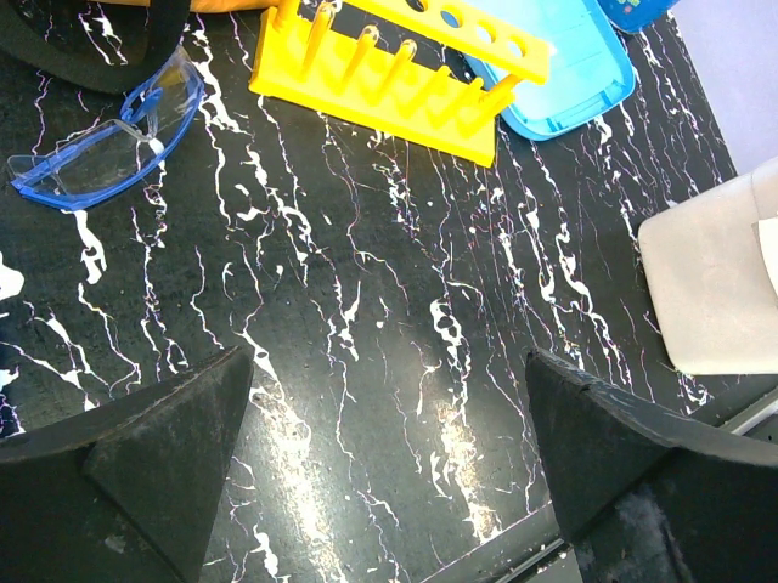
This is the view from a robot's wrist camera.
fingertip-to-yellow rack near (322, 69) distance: 0.33 m
